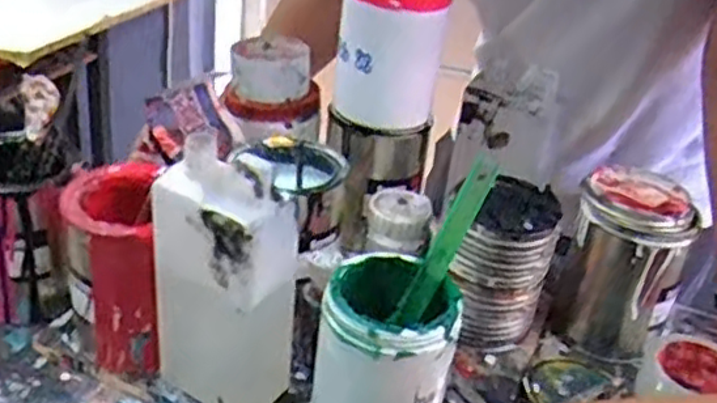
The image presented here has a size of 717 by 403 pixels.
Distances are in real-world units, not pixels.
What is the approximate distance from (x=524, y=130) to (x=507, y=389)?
0.253m

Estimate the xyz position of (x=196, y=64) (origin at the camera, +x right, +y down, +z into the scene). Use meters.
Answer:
(-0.443, -0.375, 2.232)

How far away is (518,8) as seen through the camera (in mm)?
878

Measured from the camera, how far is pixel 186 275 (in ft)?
1.970

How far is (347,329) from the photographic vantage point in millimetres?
559

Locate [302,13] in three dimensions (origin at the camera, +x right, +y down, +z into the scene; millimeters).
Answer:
(-67, -226, 980)

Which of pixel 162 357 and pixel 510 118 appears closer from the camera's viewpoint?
pixel 162 357

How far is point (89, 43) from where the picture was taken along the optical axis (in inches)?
73.52

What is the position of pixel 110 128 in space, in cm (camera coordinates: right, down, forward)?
(-60.9, -17.8, 199.6)

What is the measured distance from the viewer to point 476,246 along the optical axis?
70.2 centimetres

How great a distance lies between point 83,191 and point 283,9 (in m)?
0.428

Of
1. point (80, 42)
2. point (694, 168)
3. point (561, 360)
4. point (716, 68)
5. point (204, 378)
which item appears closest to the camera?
point (204, 378)

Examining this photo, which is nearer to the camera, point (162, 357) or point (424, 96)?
point (162, 357)

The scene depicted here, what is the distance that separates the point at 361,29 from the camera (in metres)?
0.762

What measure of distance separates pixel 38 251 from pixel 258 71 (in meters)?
0.274

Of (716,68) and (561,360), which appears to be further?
(716,68)

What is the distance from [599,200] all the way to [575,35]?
0.231 m

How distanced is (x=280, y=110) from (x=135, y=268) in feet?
0.874

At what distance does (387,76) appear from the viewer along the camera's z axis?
2.582 feet

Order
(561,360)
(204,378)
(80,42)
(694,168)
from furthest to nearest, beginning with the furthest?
(80,42)
(694,168)
(561,360)
(204,378)

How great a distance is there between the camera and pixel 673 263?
736 mm

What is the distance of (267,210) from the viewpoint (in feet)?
1.838

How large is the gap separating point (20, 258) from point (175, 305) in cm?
18.2
